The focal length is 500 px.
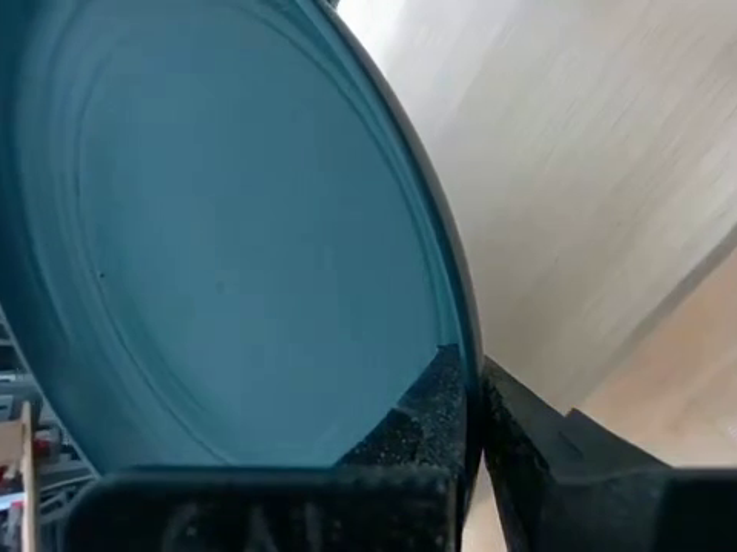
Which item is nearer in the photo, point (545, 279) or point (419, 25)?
point (545, 279)

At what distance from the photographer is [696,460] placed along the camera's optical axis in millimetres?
221

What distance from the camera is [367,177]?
0.109 metres

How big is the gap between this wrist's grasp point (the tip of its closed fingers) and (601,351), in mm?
40

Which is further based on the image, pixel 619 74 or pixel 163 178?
pixel 163 178

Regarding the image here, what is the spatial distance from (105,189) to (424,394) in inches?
5.87

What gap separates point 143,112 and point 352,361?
0.097 meters

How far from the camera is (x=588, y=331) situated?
0.123 metres

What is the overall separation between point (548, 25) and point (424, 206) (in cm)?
9.1

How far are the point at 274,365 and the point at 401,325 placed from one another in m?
0.058

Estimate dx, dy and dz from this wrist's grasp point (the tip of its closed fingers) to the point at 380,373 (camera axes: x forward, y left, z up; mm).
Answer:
(18, 18, -5)

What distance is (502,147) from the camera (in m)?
0.150

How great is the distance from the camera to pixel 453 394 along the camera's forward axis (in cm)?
8.0

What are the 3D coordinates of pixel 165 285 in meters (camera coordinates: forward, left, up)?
(0.179, 0.070, -0.004)

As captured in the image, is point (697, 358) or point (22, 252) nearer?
point (22, 252)

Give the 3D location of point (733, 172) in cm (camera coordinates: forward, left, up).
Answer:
(10.0, -7.9, 2.2)

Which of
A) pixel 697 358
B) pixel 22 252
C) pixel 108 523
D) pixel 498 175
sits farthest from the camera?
pixel 697 358

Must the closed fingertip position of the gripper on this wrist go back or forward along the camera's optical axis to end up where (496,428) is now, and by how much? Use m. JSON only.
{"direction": "back", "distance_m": 0.030}

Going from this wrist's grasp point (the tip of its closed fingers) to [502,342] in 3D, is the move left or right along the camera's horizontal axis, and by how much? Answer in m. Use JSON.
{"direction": "right", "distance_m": 0.019}

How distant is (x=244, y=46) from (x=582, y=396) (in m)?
0.118

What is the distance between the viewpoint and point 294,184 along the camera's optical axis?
5.00 inches

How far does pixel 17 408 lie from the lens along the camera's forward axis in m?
3.150

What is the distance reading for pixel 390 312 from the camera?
0.117 m

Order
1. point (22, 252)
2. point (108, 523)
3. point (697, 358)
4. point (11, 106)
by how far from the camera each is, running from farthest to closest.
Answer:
point (697, 358)
point (22, 252)
point (11, 106)
point (108, 523)

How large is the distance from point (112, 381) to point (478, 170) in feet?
0.515

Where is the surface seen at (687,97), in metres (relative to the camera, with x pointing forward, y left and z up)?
(0.109, -0.074, 0.042)

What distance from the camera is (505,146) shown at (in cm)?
14.9
